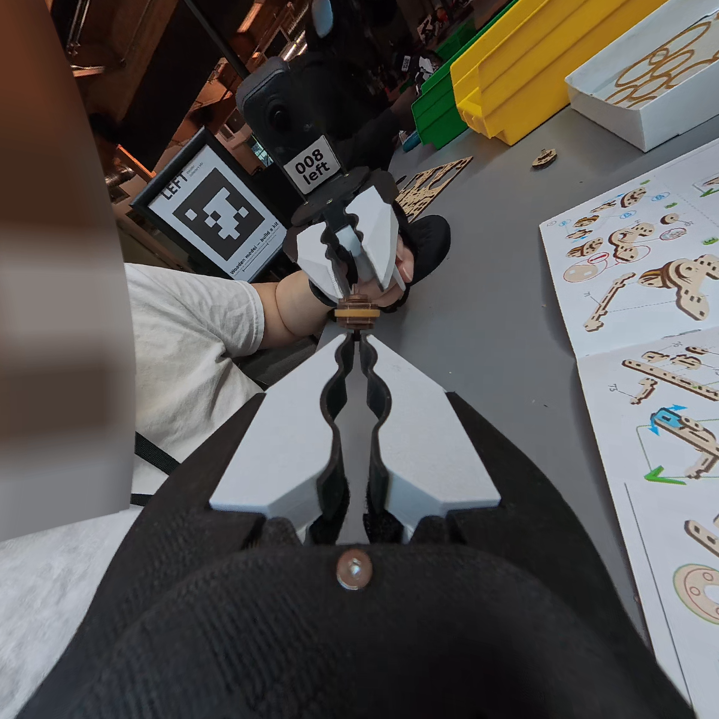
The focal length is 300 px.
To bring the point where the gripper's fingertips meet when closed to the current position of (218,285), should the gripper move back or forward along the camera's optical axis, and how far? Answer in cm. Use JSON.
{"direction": "forward", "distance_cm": 26.9}

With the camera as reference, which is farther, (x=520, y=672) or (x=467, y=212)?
(x=467, y=212)

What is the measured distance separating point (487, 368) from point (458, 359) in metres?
0.026

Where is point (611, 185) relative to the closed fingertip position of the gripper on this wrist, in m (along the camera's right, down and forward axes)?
(0.196, -0.121, 0.080)

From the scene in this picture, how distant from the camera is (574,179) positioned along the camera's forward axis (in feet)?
0.876

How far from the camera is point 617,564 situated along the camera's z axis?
111 millimetres

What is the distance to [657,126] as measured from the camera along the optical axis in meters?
0.217

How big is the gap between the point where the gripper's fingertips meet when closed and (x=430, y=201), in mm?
400

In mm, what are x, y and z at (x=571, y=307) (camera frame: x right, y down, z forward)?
(124, -30, 177)

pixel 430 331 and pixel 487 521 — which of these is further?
pixel 430 331

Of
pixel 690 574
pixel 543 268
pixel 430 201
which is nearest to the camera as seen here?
pixel 690 574

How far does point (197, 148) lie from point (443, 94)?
0.544m

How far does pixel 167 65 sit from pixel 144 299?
562.0 centimetres

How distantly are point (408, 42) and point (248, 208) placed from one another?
497.5cm

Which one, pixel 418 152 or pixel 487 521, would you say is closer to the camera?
pixel 487 521

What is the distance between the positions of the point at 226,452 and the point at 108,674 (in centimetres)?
4.0

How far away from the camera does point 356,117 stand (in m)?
1.017

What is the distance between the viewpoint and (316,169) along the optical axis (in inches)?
9.72

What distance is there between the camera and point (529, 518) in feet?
0.201

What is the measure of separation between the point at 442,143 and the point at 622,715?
2.615 feet

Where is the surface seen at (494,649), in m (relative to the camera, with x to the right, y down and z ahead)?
(0.019, 0.040, 0.042)

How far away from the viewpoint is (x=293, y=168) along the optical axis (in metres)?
0.241

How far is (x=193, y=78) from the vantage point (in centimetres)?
401.3

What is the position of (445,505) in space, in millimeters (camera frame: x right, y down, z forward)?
(18, 31, 64)

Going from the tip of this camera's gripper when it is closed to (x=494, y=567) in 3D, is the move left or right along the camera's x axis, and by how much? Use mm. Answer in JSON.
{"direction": "right", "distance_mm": 24}

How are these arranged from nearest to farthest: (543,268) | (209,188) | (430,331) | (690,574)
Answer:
(690,574) → (543,268) → (430,331) → (209,188)

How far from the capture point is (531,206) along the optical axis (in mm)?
285
